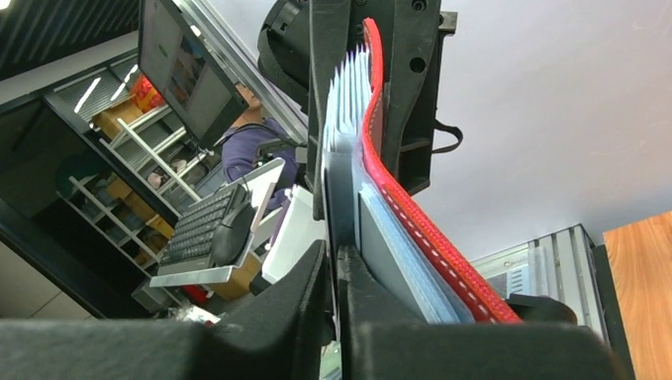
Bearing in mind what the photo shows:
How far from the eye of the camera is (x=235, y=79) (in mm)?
715

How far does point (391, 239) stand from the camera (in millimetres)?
106

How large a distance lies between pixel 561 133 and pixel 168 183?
13.798 feet

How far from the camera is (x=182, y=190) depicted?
14.193ft

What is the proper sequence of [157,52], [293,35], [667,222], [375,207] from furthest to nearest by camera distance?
[157,52] > [667,222] > [293,35] > [375,207]

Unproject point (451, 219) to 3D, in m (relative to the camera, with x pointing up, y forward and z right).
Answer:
(-0.053, 0.757, 0.209)

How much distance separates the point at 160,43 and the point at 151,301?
439.2 centimetres

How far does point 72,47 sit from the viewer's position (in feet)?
13.908

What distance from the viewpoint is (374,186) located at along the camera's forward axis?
0.116 metres

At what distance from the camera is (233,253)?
1.875 feet

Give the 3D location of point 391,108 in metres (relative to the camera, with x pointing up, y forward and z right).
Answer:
(0.037, 0.192, 0.025)

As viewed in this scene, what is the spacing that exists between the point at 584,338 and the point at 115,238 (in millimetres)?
4982

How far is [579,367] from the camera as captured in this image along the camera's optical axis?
0.031 metres

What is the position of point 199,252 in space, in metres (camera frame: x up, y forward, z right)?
(-0.100, 0.681, -0.216)

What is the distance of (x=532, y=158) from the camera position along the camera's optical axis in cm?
64.4

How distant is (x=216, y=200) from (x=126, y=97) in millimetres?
4168

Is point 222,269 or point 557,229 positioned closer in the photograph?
point 222,269

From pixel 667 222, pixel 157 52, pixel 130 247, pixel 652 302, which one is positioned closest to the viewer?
pixel 652 302

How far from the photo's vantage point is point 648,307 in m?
0.495

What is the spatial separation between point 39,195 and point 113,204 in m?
0.627

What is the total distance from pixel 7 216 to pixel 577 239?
13.827 feet

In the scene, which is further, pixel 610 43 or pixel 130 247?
pixel 130 247

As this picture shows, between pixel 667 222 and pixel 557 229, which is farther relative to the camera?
pixel 557 229
